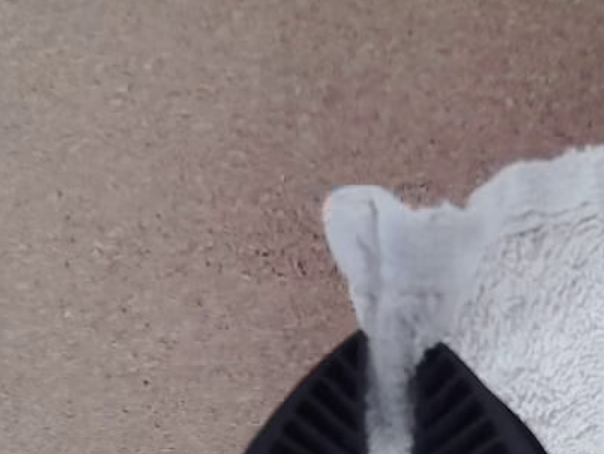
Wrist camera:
What's the distance to the spot at pixel (111, 134) from the camera position? A rough figure will do. It's 18 centimetres away.
How far apart are the towel at (552, 287) and the spot at pixel (111, 134) in real space, point to point? A rough figure will do. 10 centimetres
does the towel at (552, 287) sit further than 20 centimetres away from the lens
(Y/N) N.
how far the spot at pixel (47, 62) from the spot at pixel (191, 448)
A rough figure will do. Just about 10 centimetres.
Judging by depth only, is the spot at pixel (340, 218) nearer to the viewer than the spot at pixel (586, 232)? (Y/N) N.
From where this photo was taken, how far away is the spot at pixel (160, 360)? A rough figure will do. Approximately 19 centimetres.
What's the depth of the spot at pixel (582, 41) in this frame? A rough figure will do. Roughly 17 centimetres from the viewpoint.
What's the straight distance from the spot at pixel (582, 41) over to the spot at pixel (160, 360)? A rough figure will do. Around 12 centimetres.
